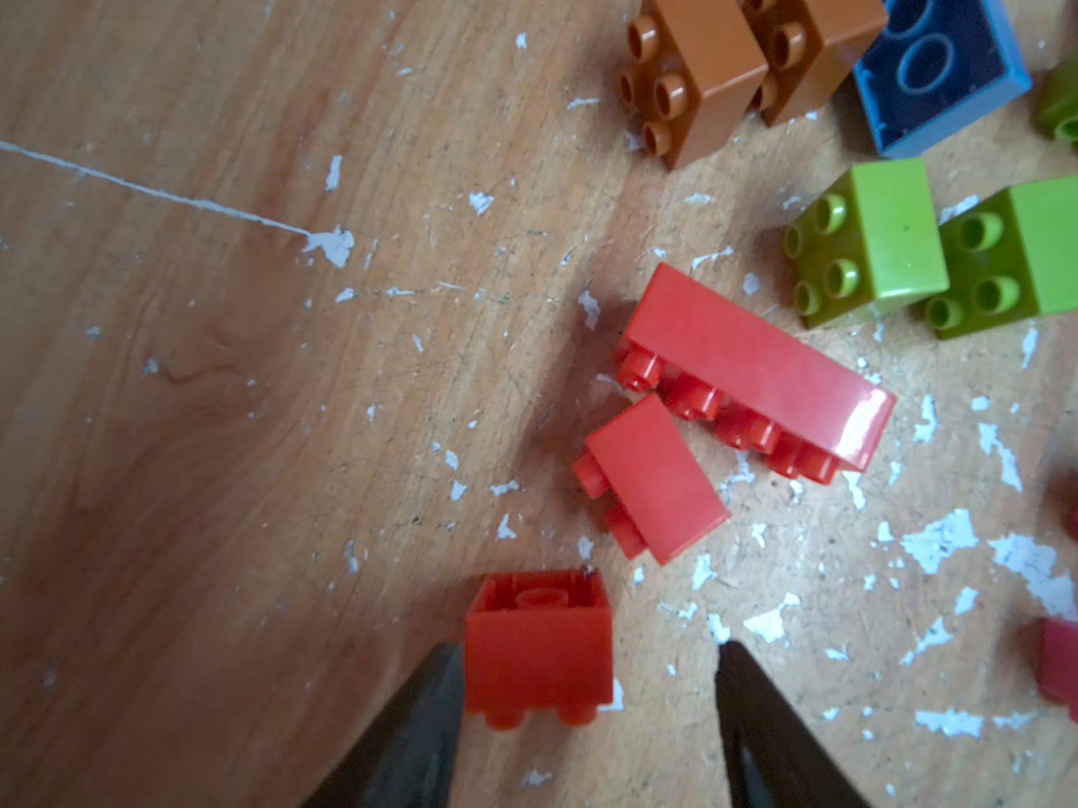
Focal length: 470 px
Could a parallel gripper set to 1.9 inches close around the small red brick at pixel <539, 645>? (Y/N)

Y

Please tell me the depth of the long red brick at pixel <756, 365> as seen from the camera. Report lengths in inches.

It's roughly 4.3 inches from the lens.

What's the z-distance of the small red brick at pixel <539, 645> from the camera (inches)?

Roughly 3.9 inches from the viewpoint.

